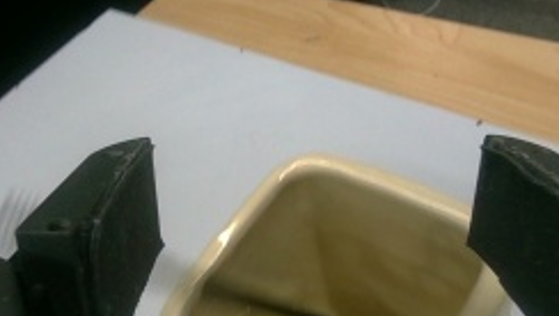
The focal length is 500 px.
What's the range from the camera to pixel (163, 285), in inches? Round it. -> 11
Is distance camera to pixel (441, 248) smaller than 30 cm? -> Yes
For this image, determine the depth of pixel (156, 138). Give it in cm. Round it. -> 37
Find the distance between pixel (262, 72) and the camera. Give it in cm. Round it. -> 38
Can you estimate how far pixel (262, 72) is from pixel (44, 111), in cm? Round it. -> 20
